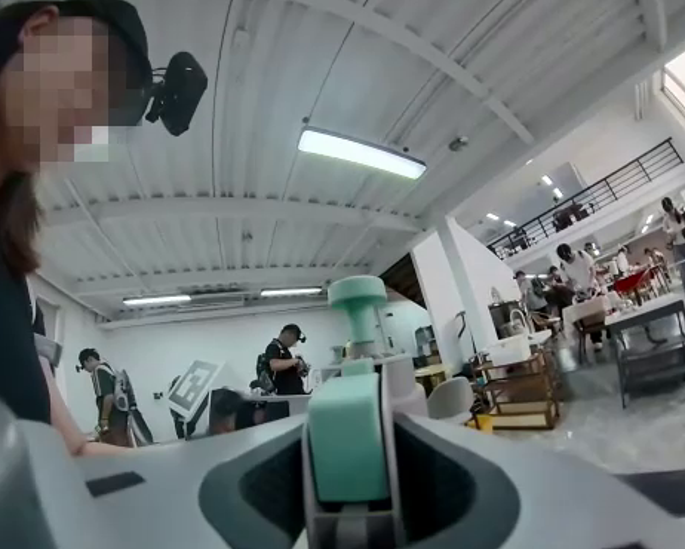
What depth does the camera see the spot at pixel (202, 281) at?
135.7 in
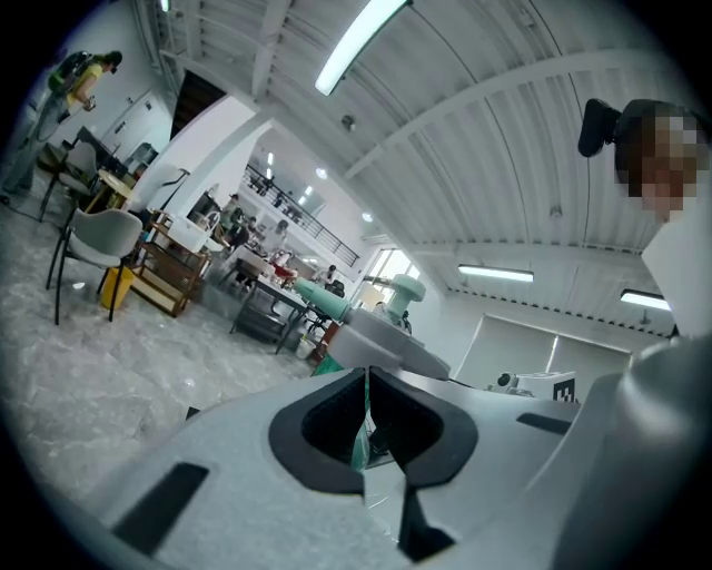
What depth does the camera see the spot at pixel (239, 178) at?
154.6 in
